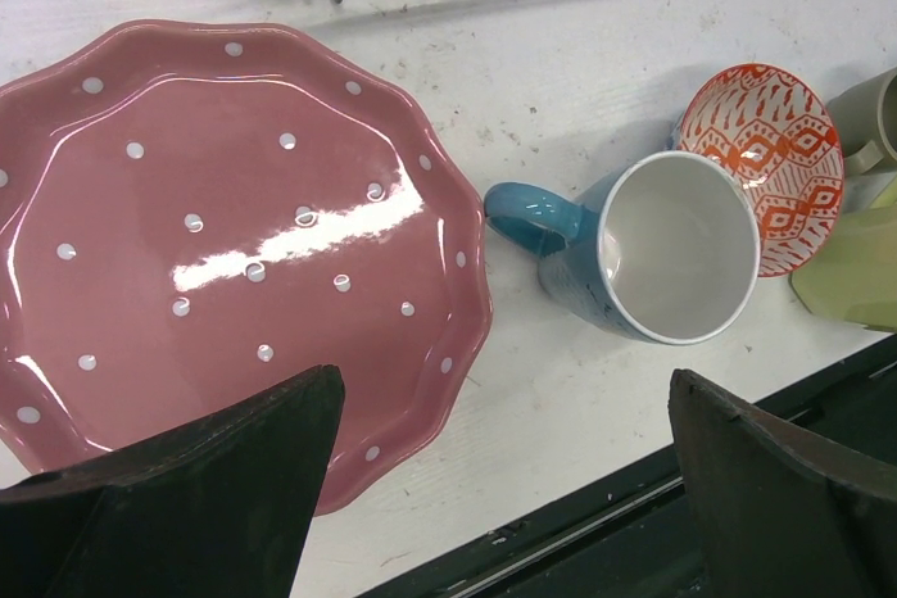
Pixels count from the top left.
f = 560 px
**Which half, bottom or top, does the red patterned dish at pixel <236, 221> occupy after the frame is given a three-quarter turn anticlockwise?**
top

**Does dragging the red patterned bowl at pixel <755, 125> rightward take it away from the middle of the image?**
yes

